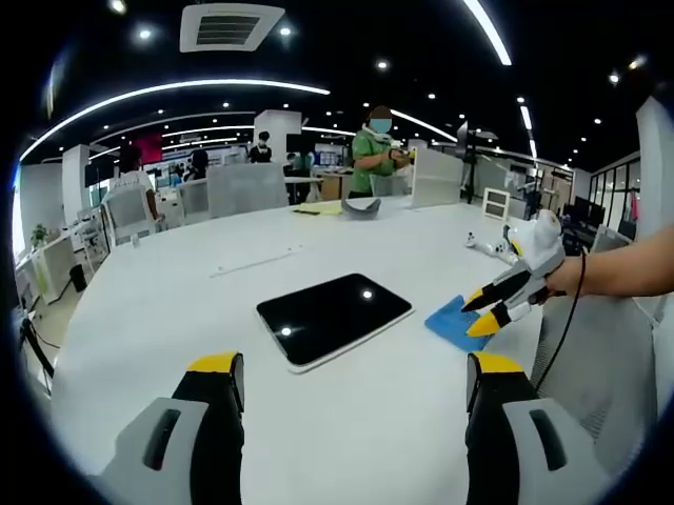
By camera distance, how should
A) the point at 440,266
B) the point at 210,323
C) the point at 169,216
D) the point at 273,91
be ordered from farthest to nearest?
the point at 273,91 → the point at 169,216 → the point at 440,266 → the point at 210,323

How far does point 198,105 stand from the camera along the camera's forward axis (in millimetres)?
3526

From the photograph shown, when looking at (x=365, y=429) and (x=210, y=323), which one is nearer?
(x=365, y=429)

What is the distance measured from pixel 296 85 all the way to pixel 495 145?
5.37 meters

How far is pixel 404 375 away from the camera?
24.8 cm

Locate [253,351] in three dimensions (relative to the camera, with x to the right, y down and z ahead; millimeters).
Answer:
(-133, 130, 269)

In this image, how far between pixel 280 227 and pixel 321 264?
34.9 cm

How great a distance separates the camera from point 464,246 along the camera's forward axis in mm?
696

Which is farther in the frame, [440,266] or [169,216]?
[169,216]

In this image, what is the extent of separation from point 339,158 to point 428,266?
6.17m

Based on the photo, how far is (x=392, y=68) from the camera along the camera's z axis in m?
3.06

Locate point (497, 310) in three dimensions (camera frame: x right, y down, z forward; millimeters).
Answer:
(196, 71, 243)

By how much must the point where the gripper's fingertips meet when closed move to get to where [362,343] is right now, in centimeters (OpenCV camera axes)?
(2.1, 7.1, 17.6)

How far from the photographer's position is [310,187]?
15.325ft

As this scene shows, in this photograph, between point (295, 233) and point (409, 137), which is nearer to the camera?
point (295, 233)

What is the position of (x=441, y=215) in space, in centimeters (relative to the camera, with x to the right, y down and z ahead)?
(50.6, -23.2, 114.1)

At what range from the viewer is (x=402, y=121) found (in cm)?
544.6

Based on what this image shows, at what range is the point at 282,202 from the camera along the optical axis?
1202mm

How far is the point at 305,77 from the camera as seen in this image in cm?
345.3

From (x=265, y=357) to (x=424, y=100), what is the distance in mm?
5751

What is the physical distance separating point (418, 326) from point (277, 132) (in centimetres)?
625.8

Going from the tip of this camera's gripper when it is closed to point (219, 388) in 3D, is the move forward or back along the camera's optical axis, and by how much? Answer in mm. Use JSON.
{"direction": "back", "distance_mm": 56}

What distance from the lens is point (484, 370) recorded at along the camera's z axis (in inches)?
3.16

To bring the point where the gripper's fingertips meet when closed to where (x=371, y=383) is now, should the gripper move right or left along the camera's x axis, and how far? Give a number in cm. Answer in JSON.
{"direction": "right", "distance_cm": 2.9}

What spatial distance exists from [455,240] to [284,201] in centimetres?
92.0

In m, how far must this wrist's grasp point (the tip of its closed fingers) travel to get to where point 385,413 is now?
0.15

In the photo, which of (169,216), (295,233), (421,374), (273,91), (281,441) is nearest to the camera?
(281,441)
